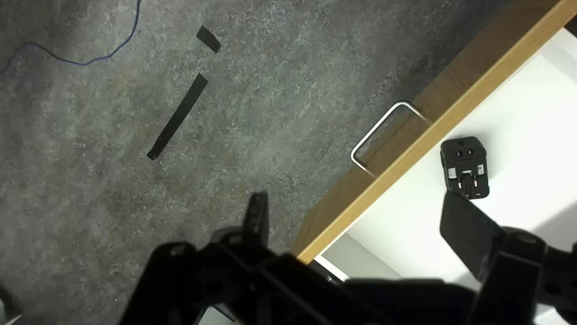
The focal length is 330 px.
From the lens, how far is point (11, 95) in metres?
1.588

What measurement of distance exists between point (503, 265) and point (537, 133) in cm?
43.1

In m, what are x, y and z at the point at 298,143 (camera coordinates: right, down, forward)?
(0.034, -0.076, 1.299)

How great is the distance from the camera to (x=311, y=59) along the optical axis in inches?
45.94

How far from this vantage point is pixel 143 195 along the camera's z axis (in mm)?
1610

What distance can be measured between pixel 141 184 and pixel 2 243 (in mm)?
1212

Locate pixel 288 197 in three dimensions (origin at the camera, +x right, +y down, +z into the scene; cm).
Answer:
(-0.5, 14.6, 140.3)

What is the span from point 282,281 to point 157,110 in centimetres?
146.2

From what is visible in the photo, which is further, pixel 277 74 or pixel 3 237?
pixel 3 237

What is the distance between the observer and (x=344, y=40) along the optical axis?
1.116 meters

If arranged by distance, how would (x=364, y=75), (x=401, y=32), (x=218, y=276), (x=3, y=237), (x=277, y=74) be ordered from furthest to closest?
1. (x=3, y=237)
2. (x=277, y=74)
3. (x=364, y=75)
4. (x=401, y=32)
5. (x=218, y=276)

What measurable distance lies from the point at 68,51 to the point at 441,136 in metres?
1.601

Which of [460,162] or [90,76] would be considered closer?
[460,162]

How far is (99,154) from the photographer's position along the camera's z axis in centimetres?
158.7

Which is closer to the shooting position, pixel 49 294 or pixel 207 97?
pixel 207 97

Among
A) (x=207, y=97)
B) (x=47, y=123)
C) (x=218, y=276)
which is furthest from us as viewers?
(x=47, y=123)

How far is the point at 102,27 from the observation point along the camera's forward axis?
1.328m

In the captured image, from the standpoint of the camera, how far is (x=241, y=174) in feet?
4.667

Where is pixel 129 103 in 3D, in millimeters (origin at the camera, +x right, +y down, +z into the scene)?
(-697, -258, 1436)

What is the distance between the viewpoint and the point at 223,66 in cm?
126.1

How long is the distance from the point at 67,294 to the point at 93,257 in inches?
16.54

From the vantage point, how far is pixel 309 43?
114.8cm

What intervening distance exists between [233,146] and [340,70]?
53.5 centimetres
